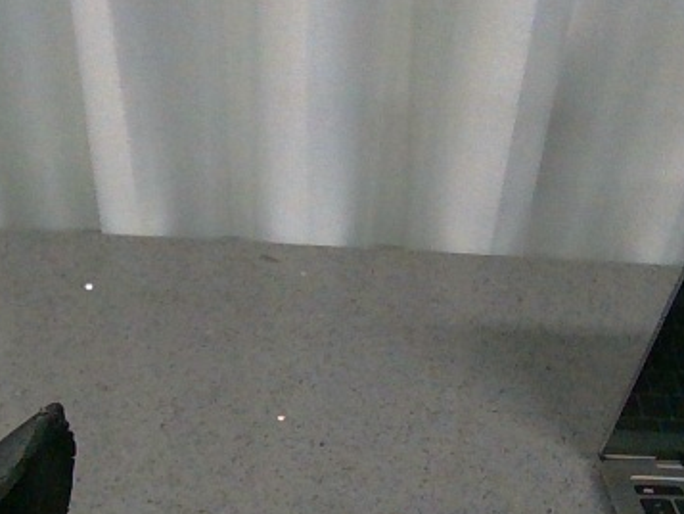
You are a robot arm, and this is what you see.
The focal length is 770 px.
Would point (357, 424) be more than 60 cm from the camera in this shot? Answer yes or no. No.
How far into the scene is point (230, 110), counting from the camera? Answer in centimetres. 60.7 cm.
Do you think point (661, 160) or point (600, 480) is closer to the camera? Point (600, 480).
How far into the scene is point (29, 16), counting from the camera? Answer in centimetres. 57.8 cm.
